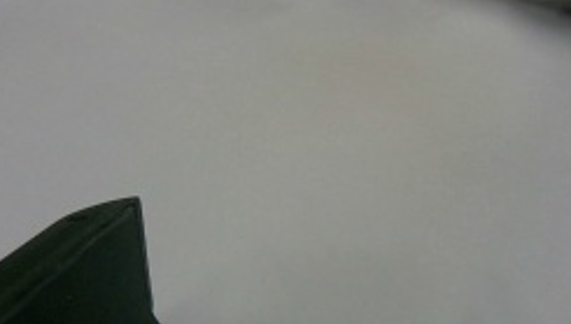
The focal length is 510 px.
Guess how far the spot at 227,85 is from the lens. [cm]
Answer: 28.2 centimetres.
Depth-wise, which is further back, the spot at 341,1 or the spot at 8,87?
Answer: The spot at 341,1.
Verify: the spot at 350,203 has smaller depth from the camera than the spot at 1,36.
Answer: Yes.
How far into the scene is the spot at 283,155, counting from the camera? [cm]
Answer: 23.5 centimetres.
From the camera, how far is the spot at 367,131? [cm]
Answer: 25.2 centimetres.
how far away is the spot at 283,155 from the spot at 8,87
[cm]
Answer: 14.4 centimetres.
